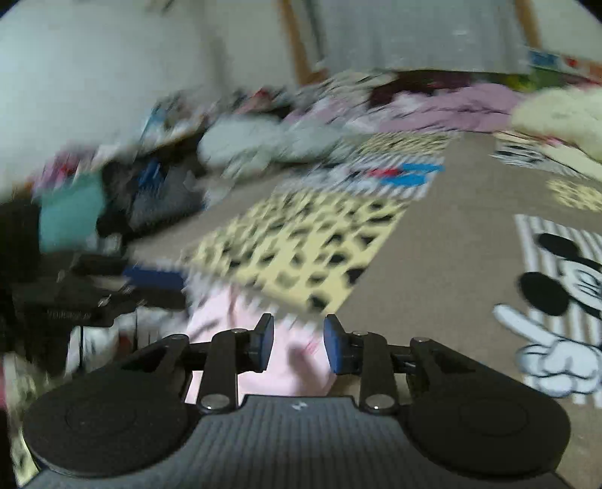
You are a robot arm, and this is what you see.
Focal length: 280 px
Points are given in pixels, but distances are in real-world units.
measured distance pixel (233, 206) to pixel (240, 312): 14in
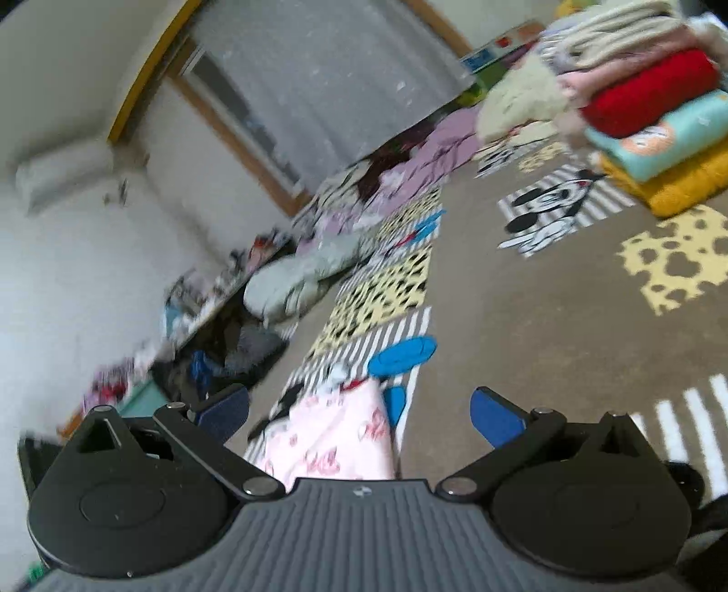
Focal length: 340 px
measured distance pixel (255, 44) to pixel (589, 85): 79in
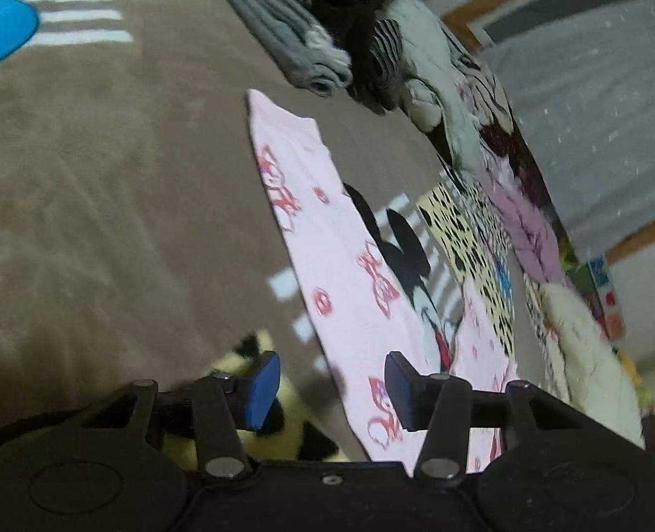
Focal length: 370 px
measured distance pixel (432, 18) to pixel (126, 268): 37in
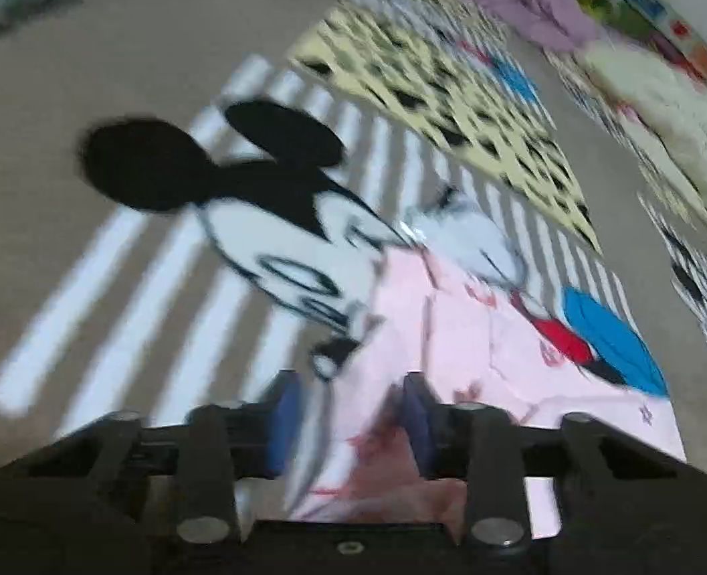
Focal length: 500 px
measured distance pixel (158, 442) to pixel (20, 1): 11in
